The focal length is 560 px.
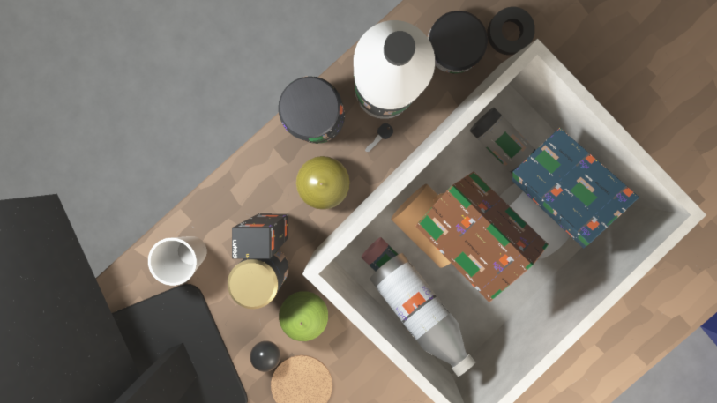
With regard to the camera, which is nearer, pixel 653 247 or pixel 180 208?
pixel 653 247

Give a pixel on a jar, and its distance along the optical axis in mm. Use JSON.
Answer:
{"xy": [311, 109], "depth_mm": 699}

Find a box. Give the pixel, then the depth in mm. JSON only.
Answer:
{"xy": [481, 235], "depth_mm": 670}

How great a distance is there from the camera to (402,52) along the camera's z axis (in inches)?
20.58

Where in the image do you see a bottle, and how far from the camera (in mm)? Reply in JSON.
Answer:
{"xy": [502, 139], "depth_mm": 787}

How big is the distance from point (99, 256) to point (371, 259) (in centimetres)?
120.8

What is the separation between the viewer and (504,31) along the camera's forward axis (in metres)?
0.83

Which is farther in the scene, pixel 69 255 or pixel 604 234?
pixel 604 234

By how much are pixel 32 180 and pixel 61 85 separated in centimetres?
29.9

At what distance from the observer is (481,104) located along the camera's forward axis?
0.67 metres

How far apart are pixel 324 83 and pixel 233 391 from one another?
1.610 feet

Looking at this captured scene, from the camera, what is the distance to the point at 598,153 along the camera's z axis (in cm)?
76.4

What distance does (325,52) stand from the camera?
5.447 ft

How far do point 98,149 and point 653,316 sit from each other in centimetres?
152.4

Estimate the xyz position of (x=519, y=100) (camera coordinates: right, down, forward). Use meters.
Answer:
(0.241, -0.152, 0.831)

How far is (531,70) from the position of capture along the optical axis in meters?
0.72

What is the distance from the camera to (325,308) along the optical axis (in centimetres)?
81.7

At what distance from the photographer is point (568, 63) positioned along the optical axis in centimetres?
83.0

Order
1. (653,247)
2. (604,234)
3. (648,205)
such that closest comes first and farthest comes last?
(653,247)
(648,205)
(604,234)

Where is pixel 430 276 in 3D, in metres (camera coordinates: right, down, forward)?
(0.111, 0.115, 0.851)
